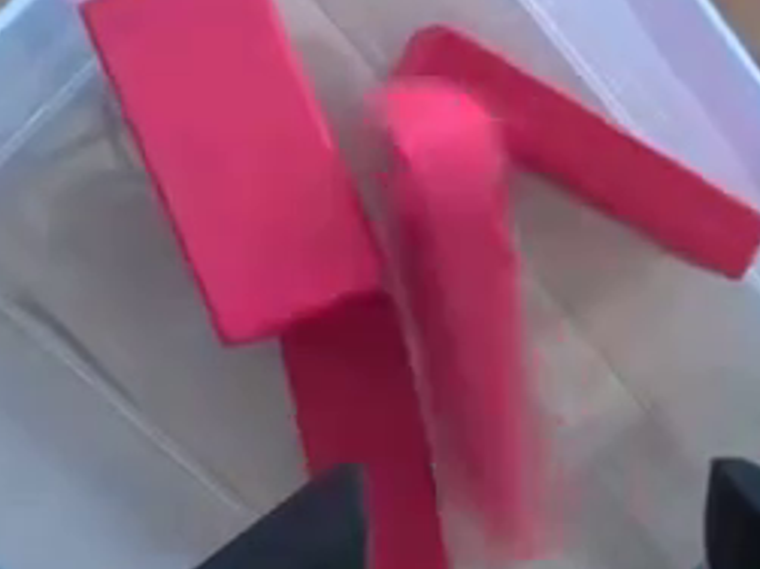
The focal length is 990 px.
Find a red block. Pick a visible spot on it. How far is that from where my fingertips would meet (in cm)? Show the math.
Where the fingertips would meet: at (549, 501), depth ≈ 10.9 cm
Red block: at (189, 40), depth ≈ 15.5 cm
Forward = object depth - fingertip depth = 15.5 - 10.9 = 4.6 cm
Right of the fingertips ≈ -5.2 cm
Down from the fingertips ≈ -6.5 cm
Total distance = √(forward² + right² + down²) = √(4.6² + (-5.2)² + (-6.5)²) = 9.5 cm
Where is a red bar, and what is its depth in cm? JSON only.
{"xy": [346, 349], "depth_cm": 18.0}
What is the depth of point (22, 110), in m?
0.189
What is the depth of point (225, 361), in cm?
20.8
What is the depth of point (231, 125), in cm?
15.7
